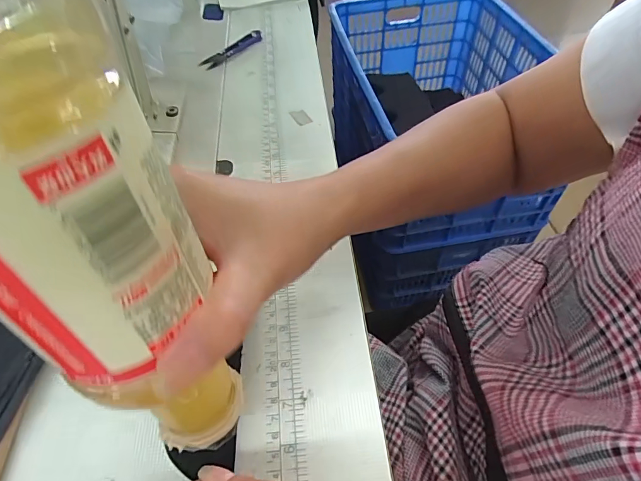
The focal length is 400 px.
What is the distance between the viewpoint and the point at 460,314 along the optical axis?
345mm

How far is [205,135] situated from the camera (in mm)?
395

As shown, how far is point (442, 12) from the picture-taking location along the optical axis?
1074 mm

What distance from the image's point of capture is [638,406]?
7.15 inches

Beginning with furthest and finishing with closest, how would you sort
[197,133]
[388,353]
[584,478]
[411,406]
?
[197,133], [388,353], [411,406], [584,478]

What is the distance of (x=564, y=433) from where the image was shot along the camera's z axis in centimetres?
18.7

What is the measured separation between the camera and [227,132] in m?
0.40

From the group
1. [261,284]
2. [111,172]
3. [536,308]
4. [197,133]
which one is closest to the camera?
[111,172]

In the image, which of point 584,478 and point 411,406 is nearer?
point 584,478

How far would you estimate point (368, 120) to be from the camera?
83.9 centimetres

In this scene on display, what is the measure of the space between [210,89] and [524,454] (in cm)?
44.3

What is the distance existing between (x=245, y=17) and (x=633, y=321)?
0.57 metres

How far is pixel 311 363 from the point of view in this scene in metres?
0.26

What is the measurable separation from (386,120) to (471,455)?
0.55 m

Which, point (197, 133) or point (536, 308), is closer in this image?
point (536, 308)

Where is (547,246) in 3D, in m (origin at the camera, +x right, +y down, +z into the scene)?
(0.221, 0.006, 0.389)

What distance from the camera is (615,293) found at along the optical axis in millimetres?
204

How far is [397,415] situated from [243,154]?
0.873 feet

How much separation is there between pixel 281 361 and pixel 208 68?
36.5cm

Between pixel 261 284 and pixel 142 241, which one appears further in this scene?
pixel 261 284

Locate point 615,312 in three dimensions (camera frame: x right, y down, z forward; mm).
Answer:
(152, 37, 205)

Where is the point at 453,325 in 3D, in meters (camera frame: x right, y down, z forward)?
(0.114, 0.073, 0.343)

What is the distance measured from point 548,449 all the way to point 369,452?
92 millimetres
